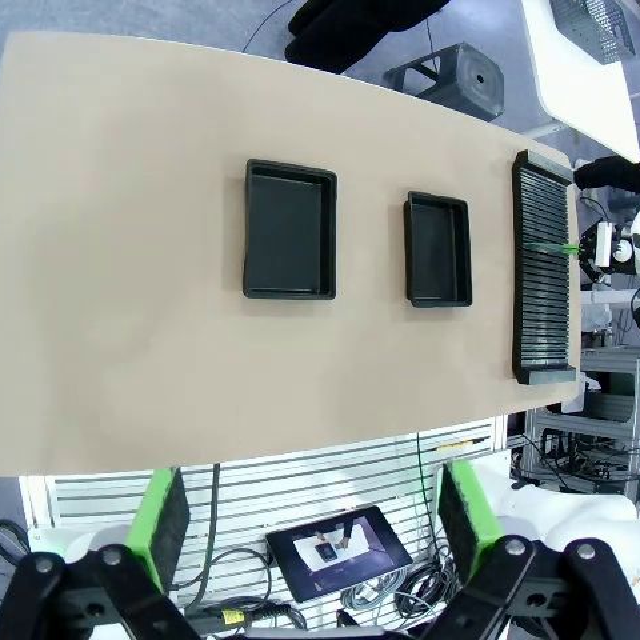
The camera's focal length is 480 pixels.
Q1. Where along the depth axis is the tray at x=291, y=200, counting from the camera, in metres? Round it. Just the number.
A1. 0.68

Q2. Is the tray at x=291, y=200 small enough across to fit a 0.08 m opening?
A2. No.

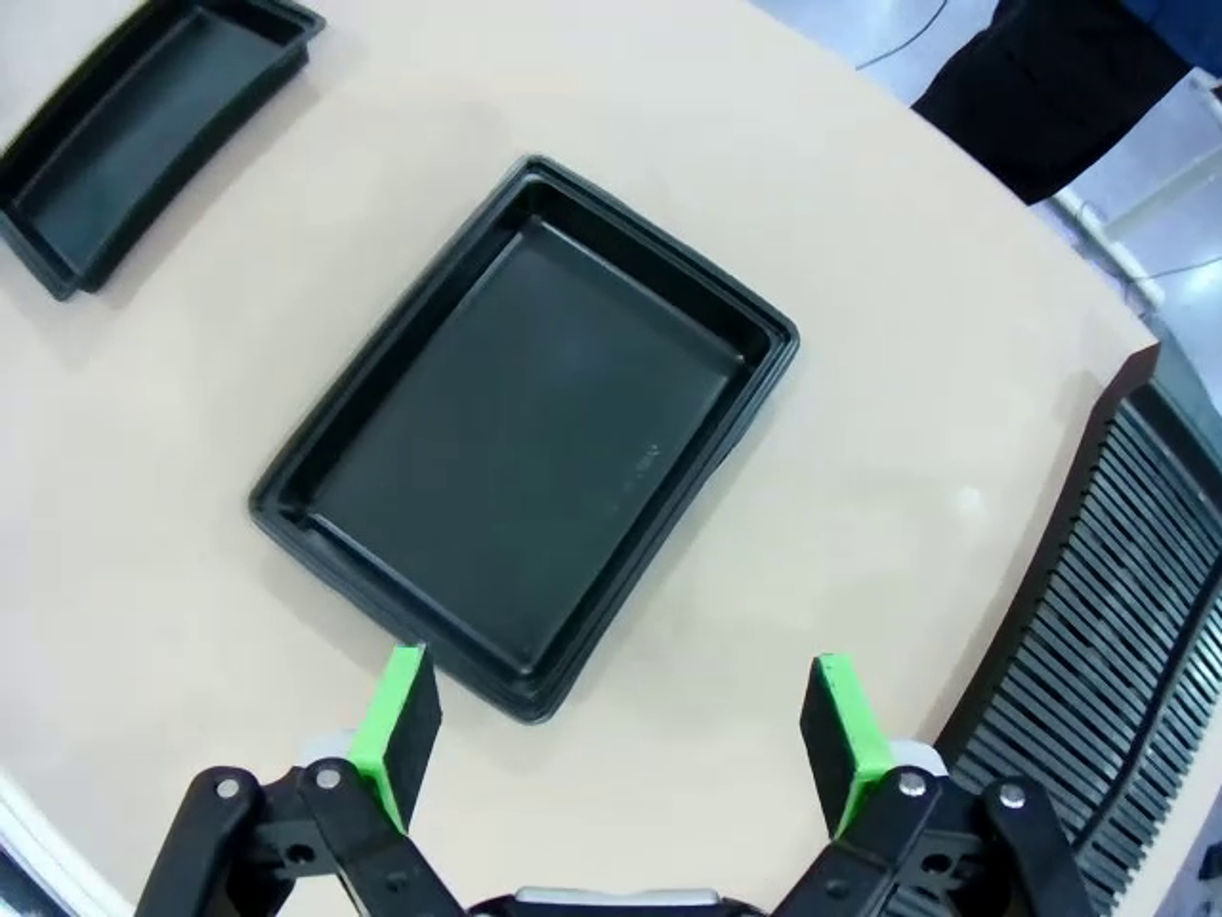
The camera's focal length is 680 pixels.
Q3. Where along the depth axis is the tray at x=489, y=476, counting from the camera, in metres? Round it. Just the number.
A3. 0.27

